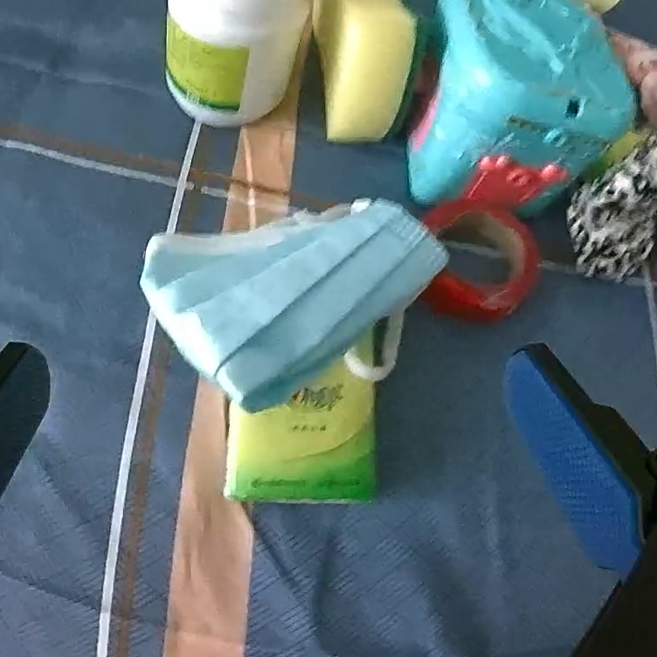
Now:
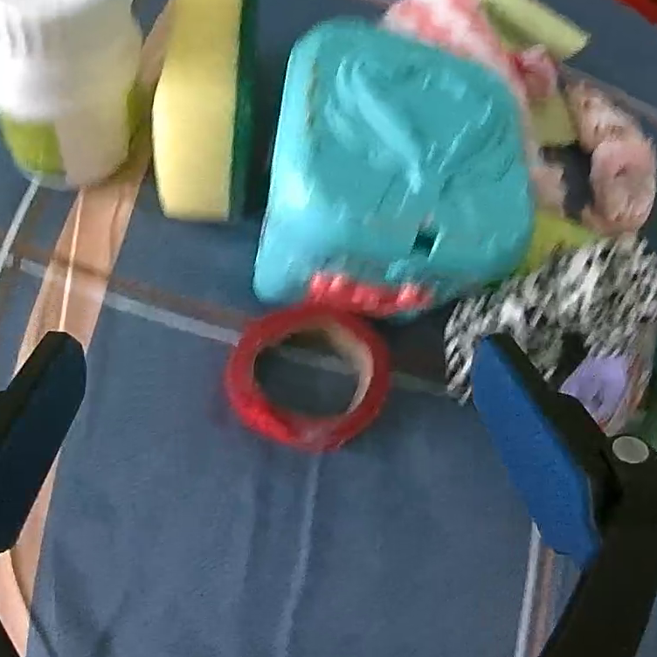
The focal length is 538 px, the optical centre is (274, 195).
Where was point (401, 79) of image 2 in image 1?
[524, 3]
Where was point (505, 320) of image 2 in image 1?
[619, 188]
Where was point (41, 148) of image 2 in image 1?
[221, 82]
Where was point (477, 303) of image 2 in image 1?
[590, 188]
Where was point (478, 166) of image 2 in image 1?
[591, 60]
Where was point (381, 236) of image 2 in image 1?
[544, 105]
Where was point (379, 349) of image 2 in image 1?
[523, 231]
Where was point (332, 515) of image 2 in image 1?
hidden
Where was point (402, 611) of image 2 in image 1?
hidden
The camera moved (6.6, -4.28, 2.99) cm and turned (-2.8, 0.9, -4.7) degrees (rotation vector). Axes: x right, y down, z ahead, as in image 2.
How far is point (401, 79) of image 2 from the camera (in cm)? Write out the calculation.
In image 1: (524, 3)
Lens distortion: too large to triangulate
Depth ~ 15.7 cm
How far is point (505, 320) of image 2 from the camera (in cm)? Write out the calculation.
In image 1: (619, 188)
Lens distortion: too large to triangulate
Depth ~ 17.1 cm
